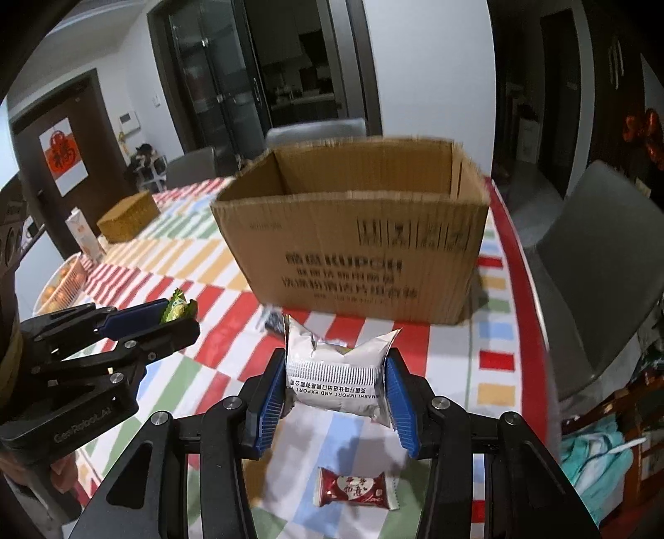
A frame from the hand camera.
the dark bar wrapper at pixel [272, 321] camera range ... 27 cm
the red wrapped candy at pixel [355, 491] camera range ... 14 cm
the point at [201, 215] camera range ... 56 cm
the silver-white snack packet at pixel [336, 373] camera range ... 10 cm
the point at [208, 98] camera range ... 131 cm
the point at [202, 323] camera range ... 31 cm
more remote of the point at [325, 115] and the point at [397, 106] ... The point at [325, 115]
